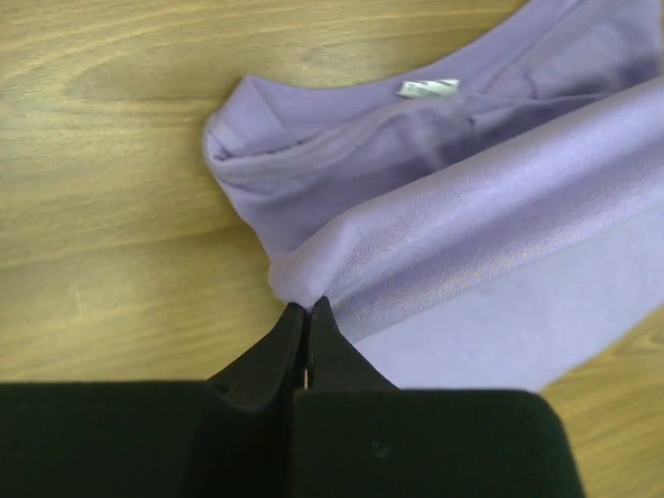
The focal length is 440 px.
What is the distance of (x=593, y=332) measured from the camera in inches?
11.55

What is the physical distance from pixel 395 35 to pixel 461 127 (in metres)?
0.05

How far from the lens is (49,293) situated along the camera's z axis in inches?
7.33

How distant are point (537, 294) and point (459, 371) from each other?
67mm

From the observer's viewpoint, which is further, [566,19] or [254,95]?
[566,19]

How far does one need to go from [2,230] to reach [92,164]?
0.04 metres

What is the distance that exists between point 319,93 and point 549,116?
4.76 inches

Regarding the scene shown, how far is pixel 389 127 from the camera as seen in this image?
20.5 cm

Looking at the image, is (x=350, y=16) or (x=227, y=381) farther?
(x=350, y=16)

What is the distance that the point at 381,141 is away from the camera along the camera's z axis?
206mm

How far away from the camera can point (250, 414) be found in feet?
0.14

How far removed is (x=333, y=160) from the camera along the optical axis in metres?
0.20

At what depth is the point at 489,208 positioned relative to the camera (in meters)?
0.16

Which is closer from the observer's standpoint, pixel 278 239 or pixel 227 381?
pixel 227 381

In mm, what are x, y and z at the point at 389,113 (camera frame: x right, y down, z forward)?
(27, -62, 203)

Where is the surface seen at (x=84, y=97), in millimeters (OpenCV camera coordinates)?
(-97, -60, 170)

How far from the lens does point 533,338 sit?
275 millimetres

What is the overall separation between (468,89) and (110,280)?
191 millimetres

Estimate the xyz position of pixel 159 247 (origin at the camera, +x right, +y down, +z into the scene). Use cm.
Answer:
(-7.7, -0.1, 19.5)

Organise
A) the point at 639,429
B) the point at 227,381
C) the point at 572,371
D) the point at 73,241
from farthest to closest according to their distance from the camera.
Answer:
the point at 639,429
the point at 572,371
the point at 73,241
the point at 227,381

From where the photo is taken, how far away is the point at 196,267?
203 mm

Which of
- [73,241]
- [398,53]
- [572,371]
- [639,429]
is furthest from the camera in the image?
[639,429]

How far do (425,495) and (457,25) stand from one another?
0.734 ft
